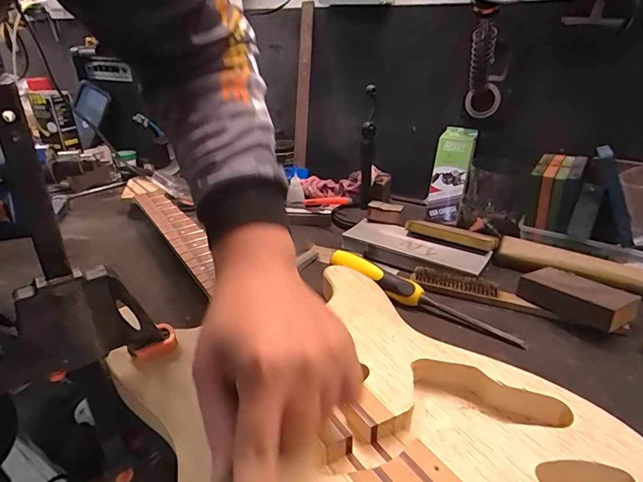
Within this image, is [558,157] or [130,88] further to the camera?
[130,88]

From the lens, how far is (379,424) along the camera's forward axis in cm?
29.7

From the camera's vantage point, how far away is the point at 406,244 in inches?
22.51

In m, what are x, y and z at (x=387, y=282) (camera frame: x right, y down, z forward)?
(0.080, 0.050, 0.487)

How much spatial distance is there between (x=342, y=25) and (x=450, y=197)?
0.370m

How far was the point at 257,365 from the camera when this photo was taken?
22.4 cm

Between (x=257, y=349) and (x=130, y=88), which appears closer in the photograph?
(x=257, y=349)

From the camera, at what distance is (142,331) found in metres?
0.356

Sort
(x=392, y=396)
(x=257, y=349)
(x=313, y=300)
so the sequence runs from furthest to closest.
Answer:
(x=392, y=396), (x=313, y=300), (x=257, y=349)

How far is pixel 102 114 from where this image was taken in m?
0.966

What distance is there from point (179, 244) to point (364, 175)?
1.051 feet

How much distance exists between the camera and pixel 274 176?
1.082 ft

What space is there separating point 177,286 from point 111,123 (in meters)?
0.640

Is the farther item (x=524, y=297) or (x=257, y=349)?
(x=524, y=297)

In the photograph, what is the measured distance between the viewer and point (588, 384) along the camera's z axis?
386mm

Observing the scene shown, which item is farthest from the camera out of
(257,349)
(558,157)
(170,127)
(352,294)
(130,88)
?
(130,88)

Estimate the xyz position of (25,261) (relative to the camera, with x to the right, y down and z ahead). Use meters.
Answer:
(-0.418, 0.029, 0.569)

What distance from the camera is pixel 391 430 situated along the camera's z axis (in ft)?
1.010

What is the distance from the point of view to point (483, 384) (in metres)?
0.342

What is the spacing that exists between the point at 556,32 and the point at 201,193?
516 mm

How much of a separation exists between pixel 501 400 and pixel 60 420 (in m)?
0.797

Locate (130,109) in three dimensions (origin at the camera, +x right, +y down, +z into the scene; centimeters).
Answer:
(-43.7, -30.3, 92.3)
